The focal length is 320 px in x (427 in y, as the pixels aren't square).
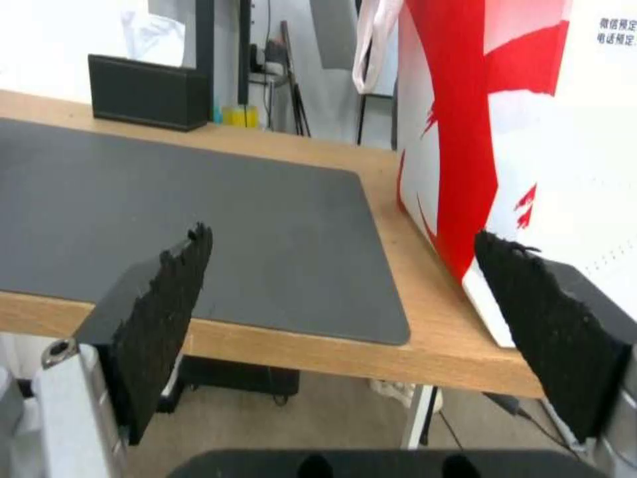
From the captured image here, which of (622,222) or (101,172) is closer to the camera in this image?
(622,222)

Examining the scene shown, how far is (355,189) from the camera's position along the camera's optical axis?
1.681ft

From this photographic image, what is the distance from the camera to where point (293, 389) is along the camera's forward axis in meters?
1.304

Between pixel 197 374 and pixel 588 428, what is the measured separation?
4.484 feet

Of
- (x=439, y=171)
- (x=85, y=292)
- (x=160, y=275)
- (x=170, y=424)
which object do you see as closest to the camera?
(x=160, y=275)

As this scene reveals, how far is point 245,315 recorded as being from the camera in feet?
0.793

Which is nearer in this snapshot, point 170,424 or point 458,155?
point 458,155

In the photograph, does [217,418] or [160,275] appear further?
[217,418]

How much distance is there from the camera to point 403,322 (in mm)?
256

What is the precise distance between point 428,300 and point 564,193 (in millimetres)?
119

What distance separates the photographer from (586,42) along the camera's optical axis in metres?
0.180

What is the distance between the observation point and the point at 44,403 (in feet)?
0.204

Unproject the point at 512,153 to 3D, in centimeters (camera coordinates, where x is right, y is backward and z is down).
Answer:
(12.8, -20.9, -4.3)

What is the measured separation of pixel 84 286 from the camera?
0.250 meters

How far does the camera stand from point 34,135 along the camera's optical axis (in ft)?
1.732

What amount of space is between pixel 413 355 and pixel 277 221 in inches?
8.00

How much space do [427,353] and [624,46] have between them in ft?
0.591

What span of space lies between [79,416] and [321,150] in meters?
0.667

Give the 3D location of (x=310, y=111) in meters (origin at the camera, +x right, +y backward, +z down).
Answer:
(-0.078, -2.974, -0.897)

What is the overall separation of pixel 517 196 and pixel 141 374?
0.225 metres

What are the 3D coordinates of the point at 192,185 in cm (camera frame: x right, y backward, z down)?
(-17.4, -44.0, -5.7)

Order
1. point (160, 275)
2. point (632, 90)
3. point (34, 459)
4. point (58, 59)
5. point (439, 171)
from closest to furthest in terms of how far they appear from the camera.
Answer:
1. point (34, 459)
2. point (160, 275)
3. point (632, 90)
4. point (439, 171)
5. point (58, 59)

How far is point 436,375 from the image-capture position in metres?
0.237
